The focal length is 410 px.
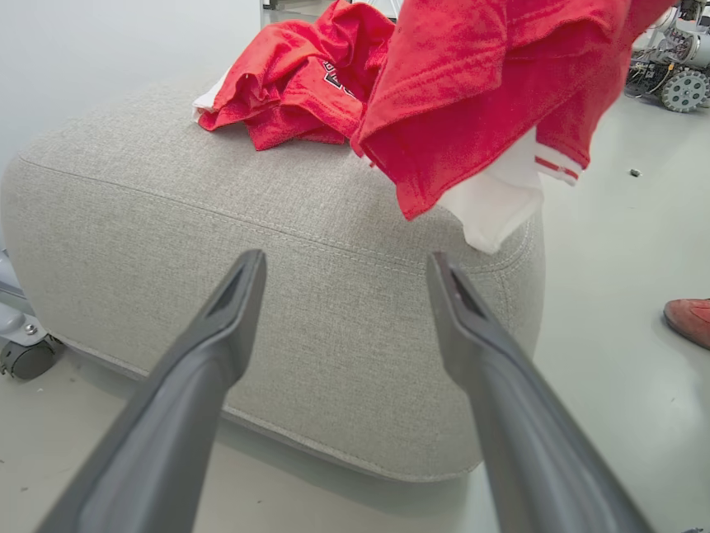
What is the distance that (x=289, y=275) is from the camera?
1.005 feet

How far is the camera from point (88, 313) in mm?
400

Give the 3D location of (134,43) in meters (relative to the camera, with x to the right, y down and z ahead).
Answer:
(-0.445, -0.452, 0.764)

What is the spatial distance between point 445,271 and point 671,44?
287.3 centimetres

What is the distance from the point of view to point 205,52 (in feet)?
3.20

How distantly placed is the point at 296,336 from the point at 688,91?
8.759 ft

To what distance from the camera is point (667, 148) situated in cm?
156.6

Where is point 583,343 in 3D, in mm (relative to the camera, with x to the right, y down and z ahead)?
(383, 129, 702)

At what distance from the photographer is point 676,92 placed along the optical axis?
2076mm

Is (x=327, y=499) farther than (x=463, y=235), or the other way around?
(x=327, y=499)

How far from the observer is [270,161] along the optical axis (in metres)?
0.35

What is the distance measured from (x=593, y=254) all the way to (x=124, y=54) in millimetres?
1083

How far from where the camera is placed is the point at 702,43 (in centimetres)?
194.5

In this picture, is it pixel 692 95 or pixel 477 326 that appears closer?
pixel 477 326

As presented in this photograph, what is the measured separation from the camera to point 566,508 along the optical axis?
52 mm

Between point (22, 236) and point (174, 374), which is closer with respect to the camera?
point (174, 374)

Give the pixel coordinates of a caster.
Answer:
[25,359]

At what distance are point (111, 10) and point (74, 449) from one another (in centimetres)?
74.2
